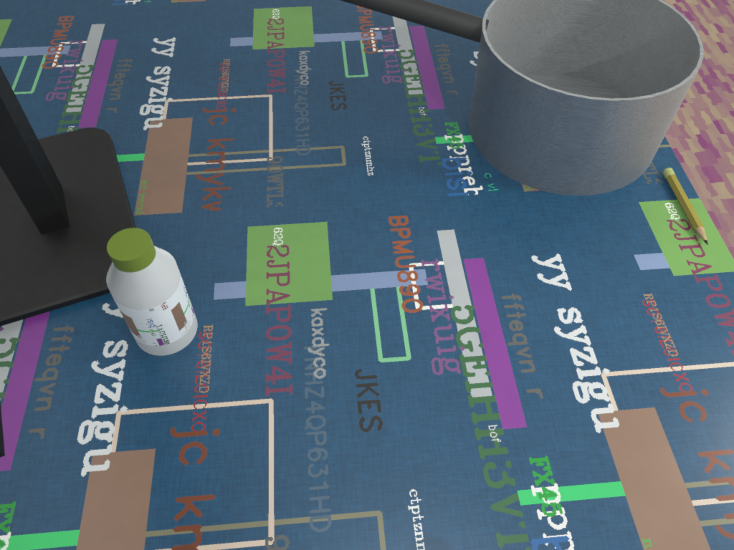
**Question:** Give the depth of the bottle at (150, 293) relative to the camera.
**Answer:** 46.2 cm

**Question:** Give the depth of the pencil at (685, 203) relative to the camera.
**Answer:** 61.6 cm

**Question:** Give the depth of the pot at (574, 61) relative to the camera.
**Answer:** 72.9 cm

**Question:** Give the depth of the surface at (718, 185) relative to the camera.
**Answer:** 189.7 cm

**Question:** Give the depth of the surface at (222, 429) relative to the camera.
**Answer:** 48.3 cm

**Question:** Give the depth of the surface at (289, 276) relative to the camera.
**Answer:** 57.1 cm

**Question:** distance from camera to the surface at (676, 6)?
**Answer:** 249.0 cm

